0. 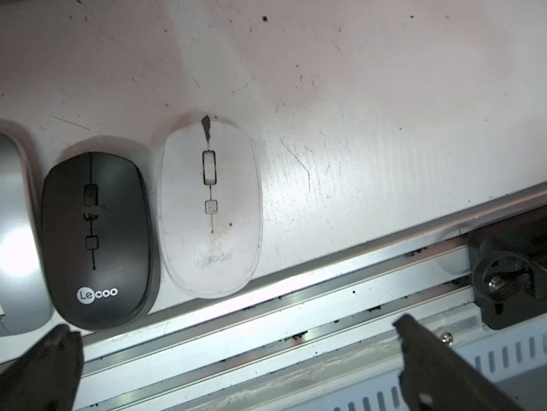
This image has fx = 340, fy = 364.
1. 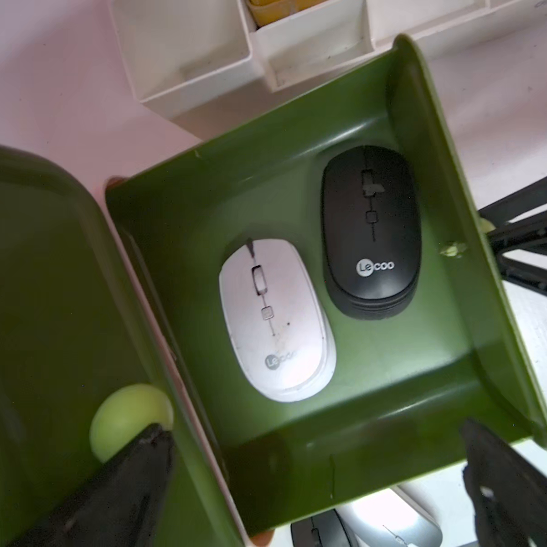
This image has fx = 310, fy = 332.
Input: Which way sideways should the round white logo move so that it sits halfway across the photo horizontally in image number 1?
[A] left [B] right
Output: A
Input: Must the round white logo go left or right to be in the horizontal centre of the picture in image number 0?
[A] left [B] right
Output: B
